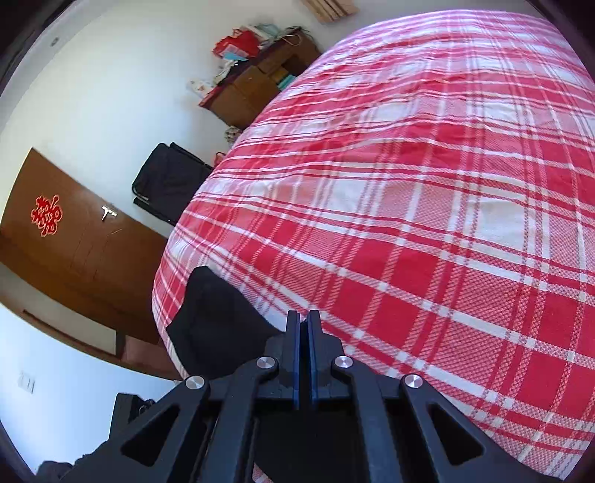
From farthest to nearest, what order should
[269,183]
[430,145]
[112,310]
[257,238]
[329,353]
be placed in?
[112,310]
[269,183]
[257,238]
[430,145]
[329,353]

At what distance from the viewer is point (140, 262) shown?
5.106 ft

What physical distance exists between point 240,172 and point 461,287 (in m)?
0.432

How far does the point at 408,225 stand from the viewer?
17.7cm

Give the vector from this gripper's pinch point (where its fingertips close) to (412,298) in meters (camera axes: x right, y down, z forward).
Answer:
(0.081, -0.005, 0.021)

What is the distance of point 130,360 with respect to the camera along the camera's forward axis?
229.6cm

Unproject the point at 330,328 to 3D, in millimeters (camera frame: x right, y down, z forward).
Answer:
(25, 60, 180)

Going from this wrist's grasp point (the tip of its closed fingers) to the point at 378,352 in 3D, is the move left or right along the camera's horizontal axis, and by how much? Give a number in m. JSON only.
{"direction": "right", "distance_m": 0.055}

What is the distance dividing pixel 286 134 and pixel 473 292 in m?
0.419

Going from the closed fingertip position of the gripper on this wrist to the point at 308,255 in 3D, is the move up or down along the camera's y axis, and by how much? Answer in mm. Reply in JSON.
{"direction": "up", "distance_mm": 37}

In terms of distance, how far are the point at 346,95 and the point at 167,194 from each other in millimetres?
1750

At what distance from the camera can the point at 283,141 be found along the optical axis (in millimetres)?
402

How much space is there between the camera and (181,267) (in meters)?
0.395

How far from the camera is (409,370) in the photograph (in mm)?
127

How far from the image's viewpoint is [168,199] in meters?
1.637

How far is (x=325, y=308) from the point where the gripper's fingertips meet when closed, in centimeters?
6.7

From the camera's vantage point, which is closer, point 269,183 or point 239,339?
point 239,339

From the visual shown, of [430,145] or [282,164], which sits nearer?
[430,145]

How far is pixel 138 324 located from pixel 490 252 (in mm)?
2361

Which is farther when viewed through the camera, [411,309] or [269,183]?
[269,183]

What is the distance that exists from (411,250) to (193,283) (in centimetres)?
28.1

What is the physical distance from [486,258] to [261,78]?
1940 mm

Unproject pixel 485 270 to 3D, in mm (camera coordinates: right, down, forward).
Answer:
(131, 10, 122)

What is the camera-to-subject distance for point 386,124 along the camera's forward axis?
24.9 cm

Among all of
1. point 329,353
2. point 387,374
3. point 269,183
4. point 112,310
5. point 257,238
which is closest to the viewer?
point 329,353

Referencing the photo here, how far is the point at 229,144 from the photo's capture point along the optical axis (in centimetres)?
190.3

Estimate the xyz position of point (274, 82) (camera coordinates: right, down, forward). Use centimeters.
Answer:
(-21.8, -149.8, 155.6)
